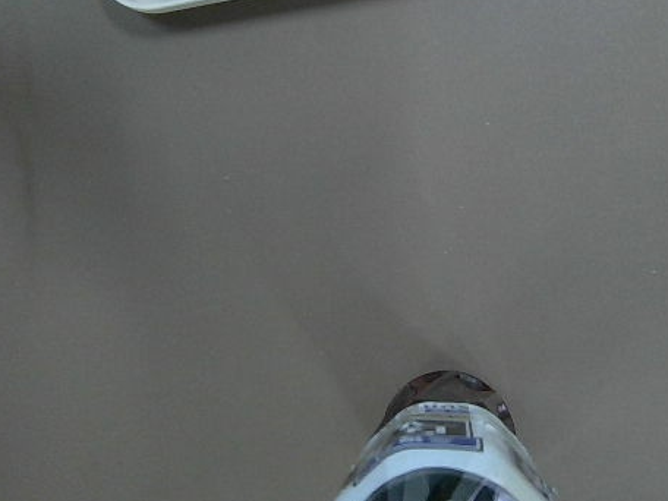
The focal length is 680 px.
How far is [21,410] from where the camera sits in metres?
0.376

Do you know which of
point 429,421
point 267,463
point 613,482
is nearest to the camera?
point 429,421

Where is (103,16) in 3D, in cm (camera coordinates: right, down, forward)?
(-12.9, -13.1, 38.7)

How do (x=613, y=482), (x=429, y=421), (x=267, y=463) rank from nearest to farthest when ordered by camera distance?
(x=429, y=421) → (x=613, y=482) → (x=267, y=463)

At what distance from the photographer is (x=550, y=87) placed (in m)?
0.339

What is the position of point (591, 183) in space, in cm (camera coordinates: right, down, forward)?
(13.0, -3.4, 33.2)

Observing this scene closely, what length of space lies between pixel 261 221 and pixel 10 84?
0.167 meters

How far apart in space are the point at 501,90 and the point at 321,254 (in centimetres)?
12.7

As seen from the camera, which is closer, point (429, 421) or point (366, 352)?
point (429, 421)

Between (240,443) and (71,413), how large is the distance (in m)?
0.093

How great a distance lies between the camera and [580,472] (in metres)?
0.323

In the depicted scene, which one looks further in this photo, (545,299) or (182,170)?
(182,170)

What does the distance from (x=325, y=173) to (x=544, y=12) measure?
14.2cm

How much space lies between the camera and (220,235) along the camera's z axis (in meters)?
0.365

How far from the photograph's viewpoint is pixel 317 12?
1.197 feet

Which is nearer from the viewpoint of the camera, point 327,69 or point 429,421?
point 429,421

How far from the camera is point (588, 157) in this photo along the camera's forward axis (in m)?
0.333

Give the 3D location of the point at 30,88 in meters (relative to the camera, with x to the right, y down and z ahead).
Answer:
(-0.170, -0.091, 0.391)

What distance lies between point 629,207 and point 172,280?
239mm

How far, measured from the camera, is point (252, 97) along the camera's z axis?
36.7 cm

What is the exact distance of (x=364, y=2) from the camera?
361 millimetres

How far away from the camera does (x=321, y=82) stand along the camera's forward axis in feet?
1.185

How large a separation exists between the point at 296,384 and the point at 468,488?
19.9 cm
